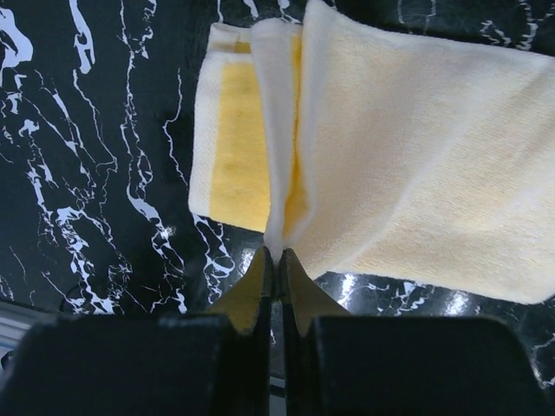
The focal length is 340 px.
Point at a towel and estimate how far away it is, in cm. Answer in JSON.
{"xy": [384, 153], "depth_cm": 19.2}
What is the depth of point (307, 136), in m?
0.189
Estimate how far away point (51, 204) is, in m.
0.294
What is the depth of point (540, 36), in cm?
16.2
